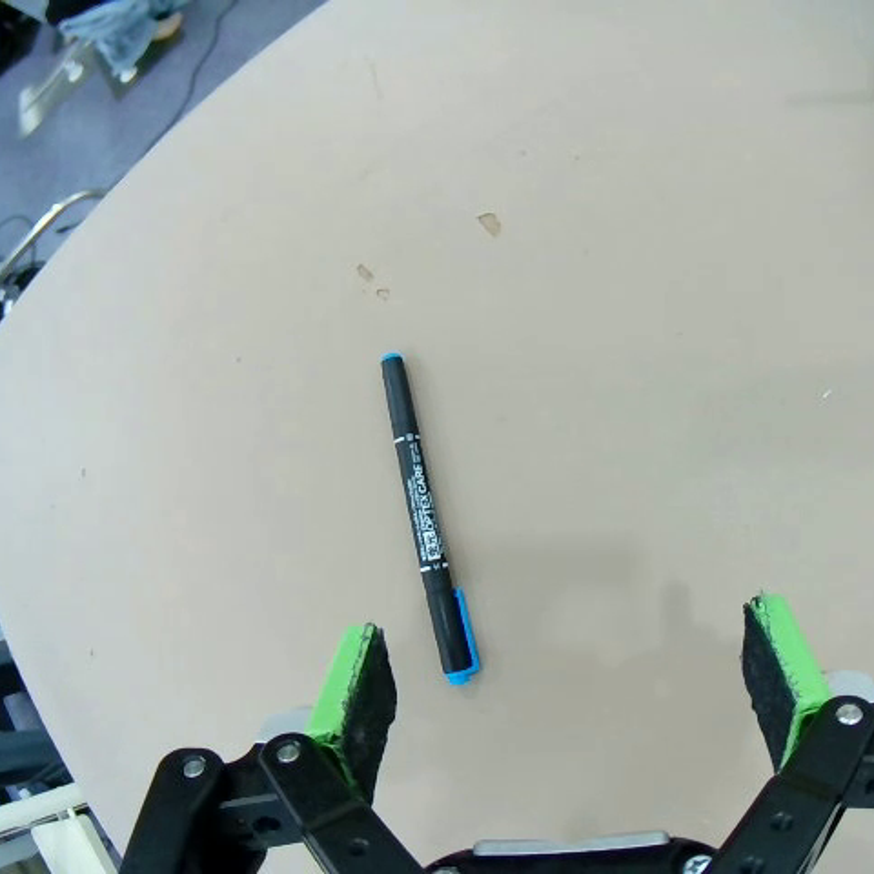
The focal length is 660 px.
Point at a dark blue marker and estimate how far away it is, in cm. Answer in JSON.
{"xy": [423, 519], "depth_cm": 24.8}
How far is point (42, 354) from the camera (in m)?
0.306
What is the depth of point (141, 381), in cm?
29.0
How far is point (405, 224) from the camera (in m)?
0.273
